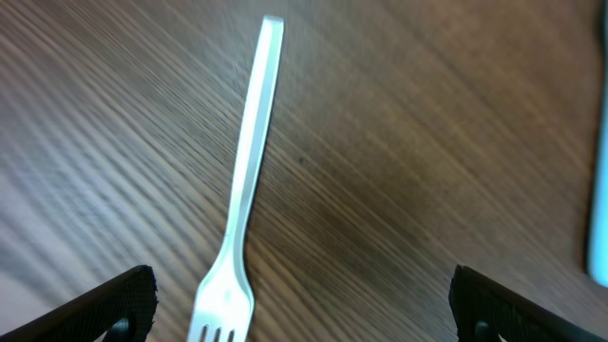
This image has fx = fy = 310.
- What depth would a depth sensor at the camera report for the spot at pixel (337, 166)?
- 14.0 cm
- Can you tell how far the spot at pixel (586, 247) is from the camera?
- 14.4 cm
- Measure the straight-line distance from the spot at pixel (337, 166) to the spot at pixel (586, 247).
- 12.5 cm
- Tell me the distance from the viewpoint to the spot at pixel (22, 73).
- 13.5 cm
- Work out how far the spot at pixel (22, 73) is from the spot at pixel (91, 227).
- 7.4 cm
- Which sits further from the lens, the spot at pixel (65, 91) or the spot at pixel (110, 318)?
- the spot at pixel (65, 91)
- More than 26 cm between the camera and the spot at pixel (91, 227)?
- no
